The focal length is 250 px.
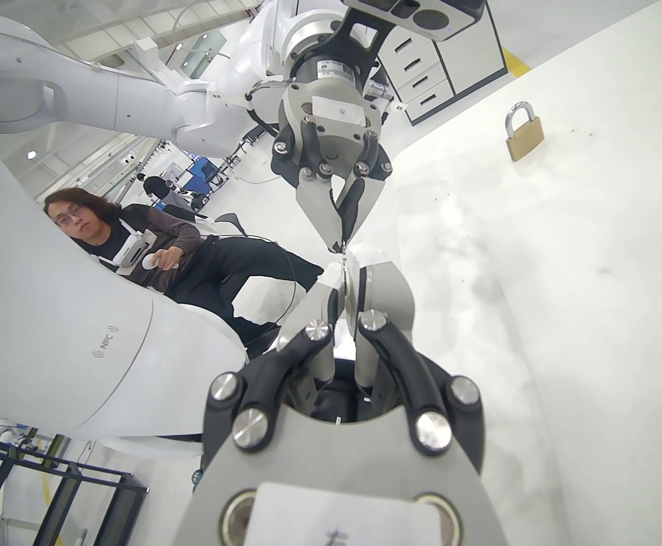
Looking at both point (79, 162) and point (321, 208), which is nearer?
point (321, 208)

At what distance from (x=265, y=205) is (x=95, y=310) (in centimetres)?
307.8

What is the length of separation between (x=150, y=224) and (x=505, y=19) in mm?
3505

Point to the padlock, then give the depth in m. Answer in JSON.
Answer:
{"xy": [523, 135], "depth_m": 0.286}

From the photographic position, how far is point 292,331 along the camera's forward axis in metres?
0.086

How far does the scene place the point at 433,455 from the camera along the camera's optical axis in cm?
5.2

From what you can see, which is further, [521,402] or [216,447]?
[521,402]

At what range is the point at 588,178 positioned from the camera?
0.230 metres

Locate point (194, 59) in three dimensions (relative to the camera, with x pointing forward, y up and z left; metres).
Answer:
(4.628, 3.985, 2.775)

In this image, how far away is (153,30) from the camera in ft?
13.457

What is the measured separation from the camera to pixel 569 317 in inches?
7.21

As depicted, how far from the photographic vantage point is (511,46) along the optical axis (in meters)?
1.865

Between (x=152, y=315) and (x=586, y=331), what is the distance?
0.475 meters

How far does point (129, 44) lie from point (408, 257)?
628.8 cm

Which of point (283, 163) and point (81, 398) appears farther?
point (81, 398)

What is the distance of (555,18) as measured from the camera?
1.725 meters

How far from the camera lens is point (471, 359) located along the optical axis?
0.215m

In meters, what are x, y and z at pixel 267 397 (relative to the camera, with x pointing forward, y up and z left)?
(0.065, -0.037, 0.018)
